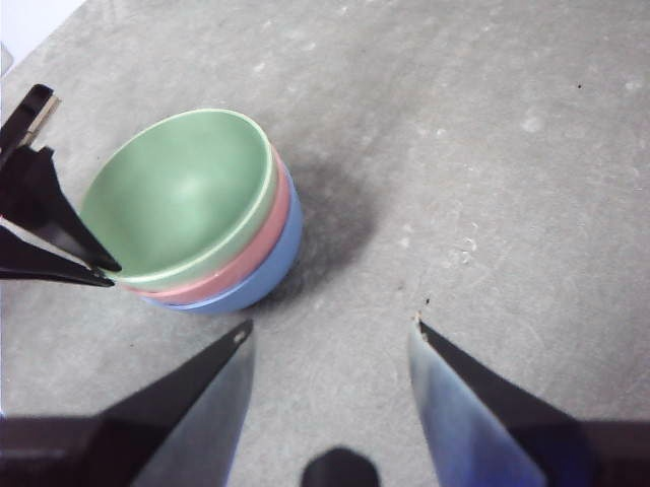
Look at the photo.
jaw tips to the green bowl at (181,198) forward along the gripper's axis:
26 cm.
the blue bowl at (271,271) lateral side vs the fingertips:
Left.
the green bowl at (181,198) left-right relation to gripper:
Left.
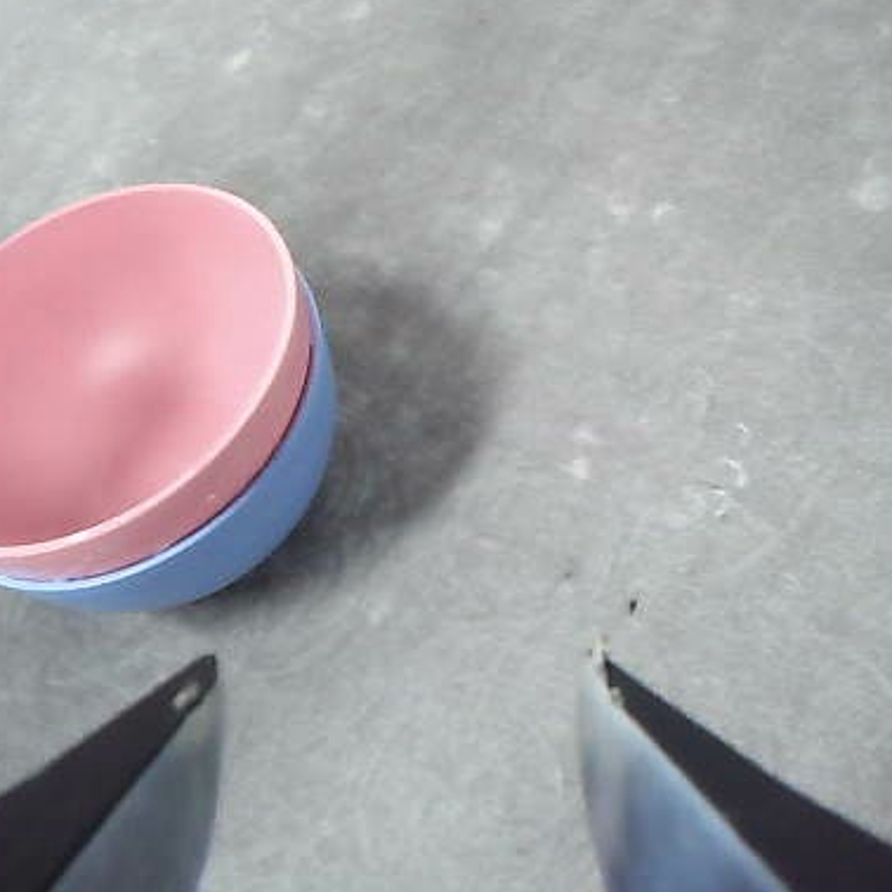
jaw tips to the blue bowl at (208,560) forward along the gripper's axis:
17 cm.
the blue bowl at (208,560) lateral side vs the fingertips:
Left.
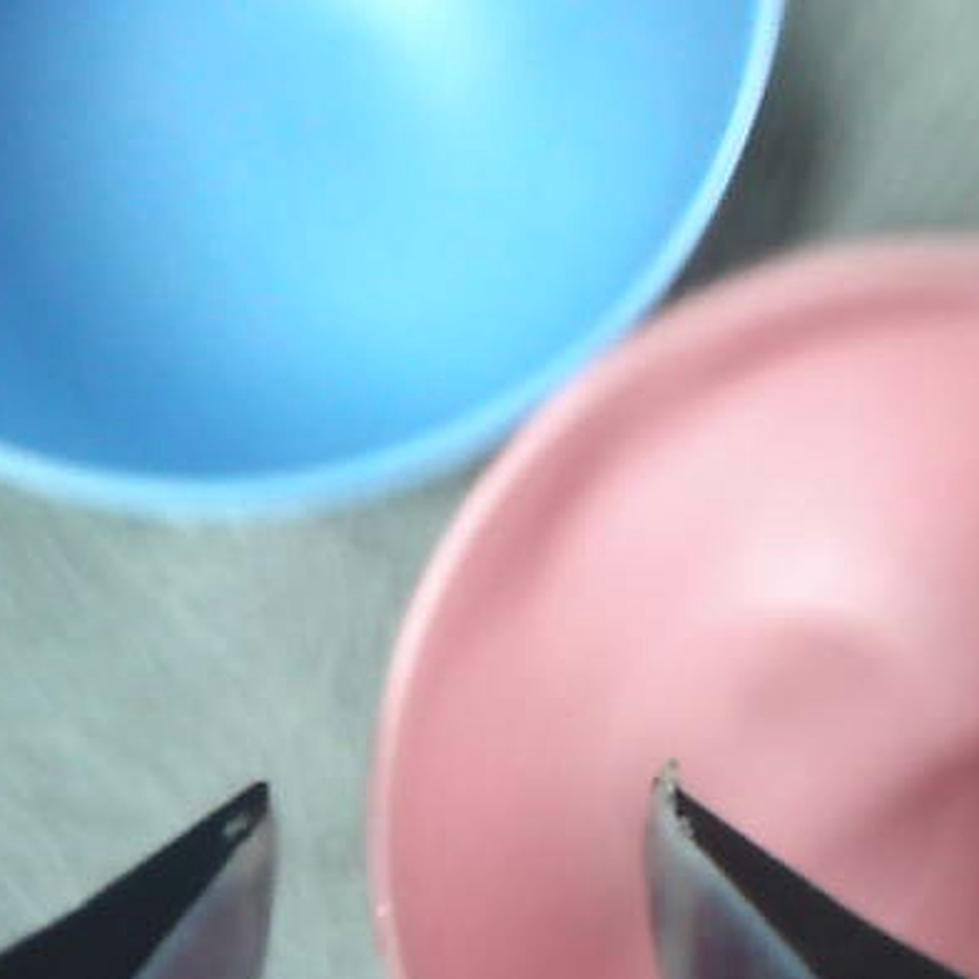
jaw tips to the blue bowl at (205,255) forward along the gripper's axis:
10 cm.
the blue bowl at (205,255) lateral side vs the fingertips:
Left.
